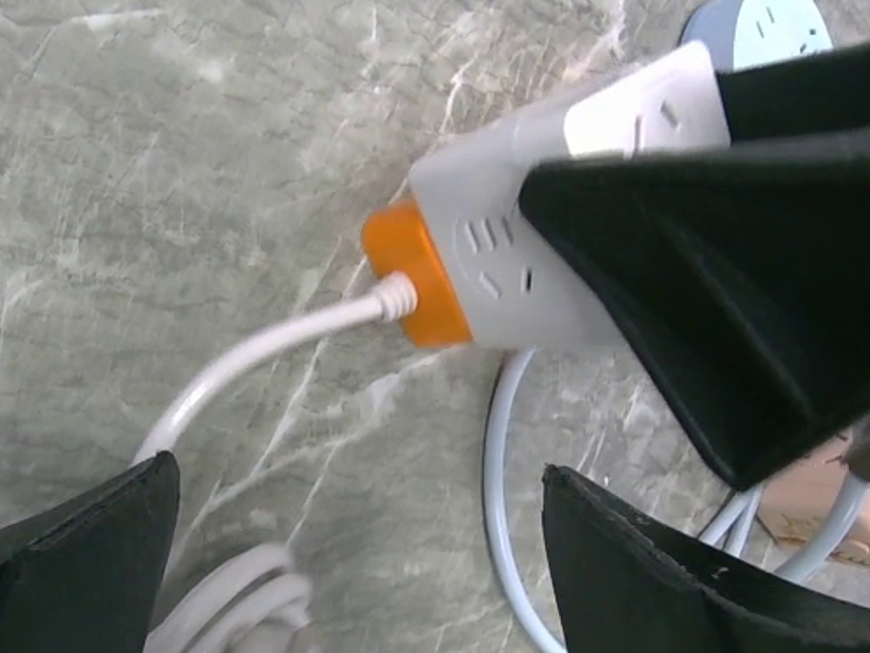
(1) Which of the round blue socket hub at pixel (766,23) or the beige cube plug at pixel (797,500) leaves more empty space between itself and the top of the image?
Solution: the beige cube plug
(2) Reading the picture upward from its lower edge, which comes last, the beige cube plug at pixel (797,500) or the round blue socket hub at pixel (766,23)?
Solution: the round blue socket hub
